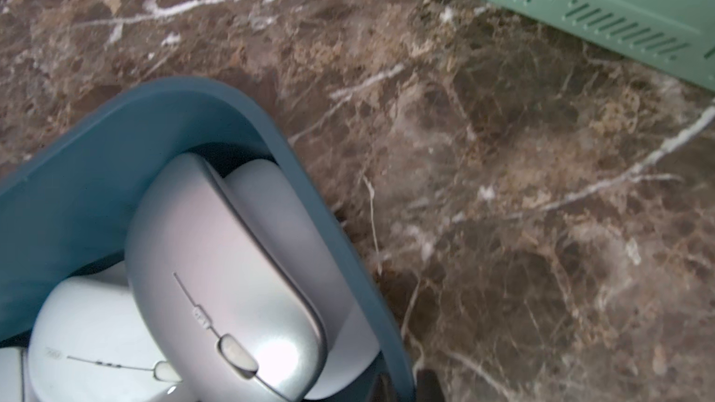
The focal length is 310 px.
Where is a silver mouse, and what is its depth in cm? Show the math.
Pixel: (236, 329)
Opposite edges: (153, 337), (272, 259)
Apparent size = √((272 - 153)² + (337 - 259)²) = 142 px
Physical size ≈ 5.5 cm
Distance from the camera = focal length × physical size / apparent size = 310 × 5.5 / 142 = 12.0 cm
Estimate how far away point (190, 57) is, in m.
0.203
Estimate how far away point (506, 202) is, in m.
0.168
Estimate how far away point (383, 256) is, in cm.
16.8
